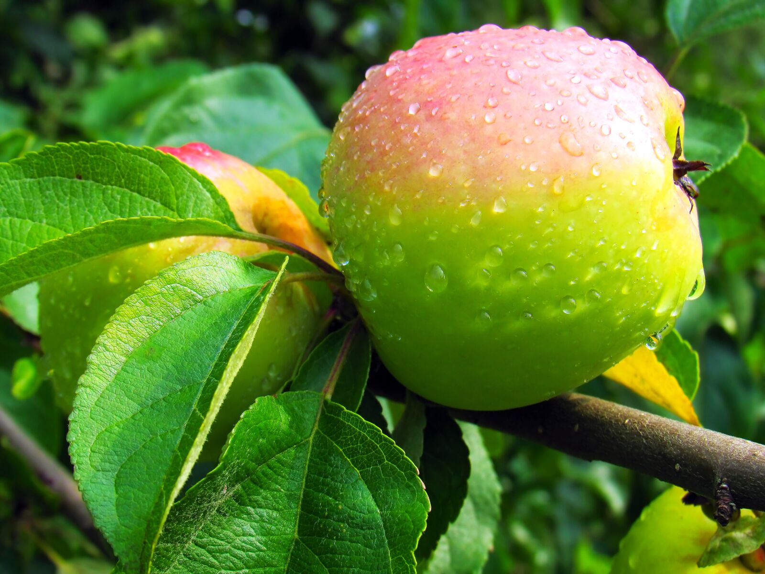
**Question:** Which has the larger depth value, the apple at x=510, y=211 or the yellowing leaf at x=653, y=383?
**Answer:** Probably the yellowing leaf.

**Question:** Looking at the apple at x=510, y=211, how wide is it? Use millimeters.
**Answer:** 64 millimeters wide.

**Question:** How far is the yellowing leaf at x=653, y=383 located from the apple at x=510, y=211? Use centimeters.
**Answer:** Looks like 6.2 centimeters.

